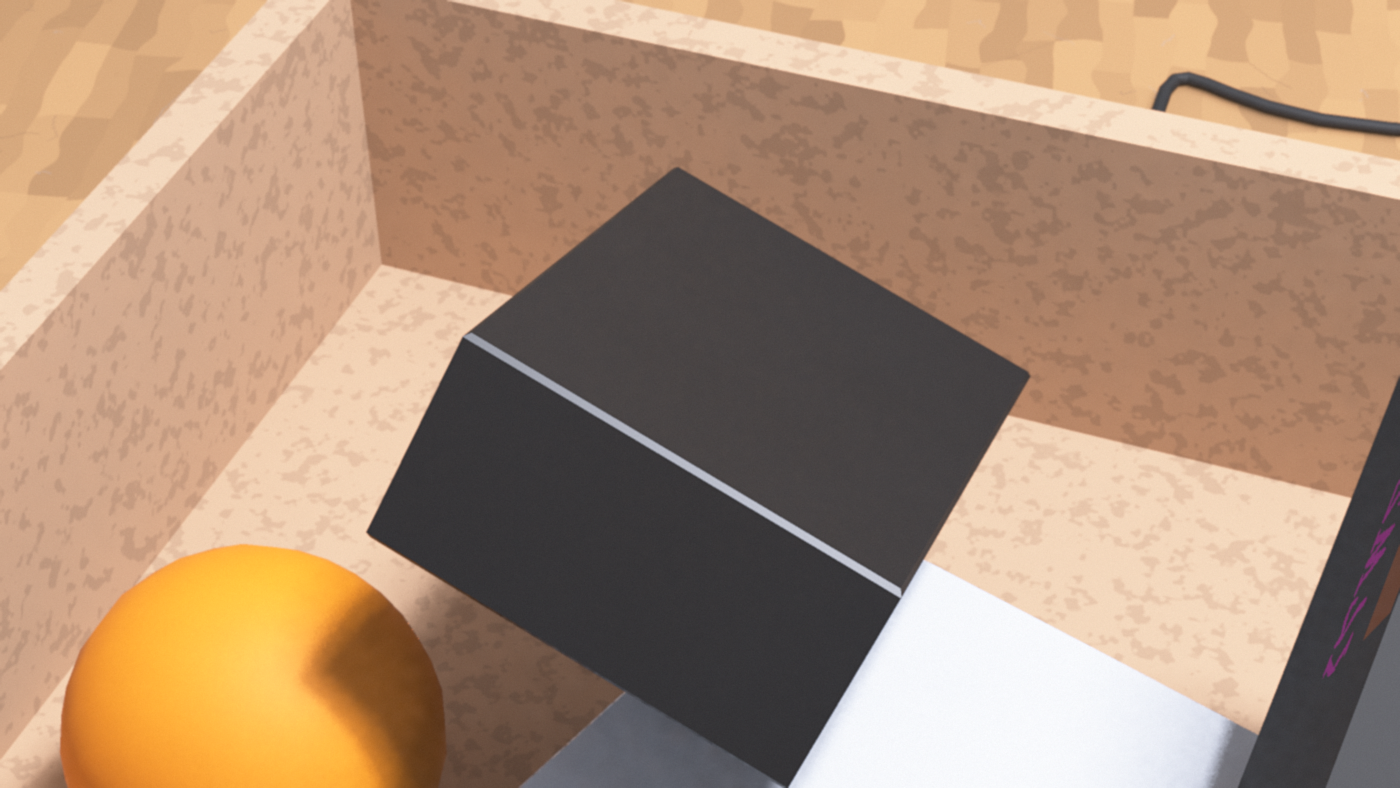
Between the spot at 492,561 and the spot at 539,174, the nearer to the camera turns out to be the spot at 492,561.
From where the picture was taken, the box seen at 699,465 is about 39.9 centimeters away.
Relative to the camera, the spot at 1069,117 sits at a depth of 52.5 centimeters.
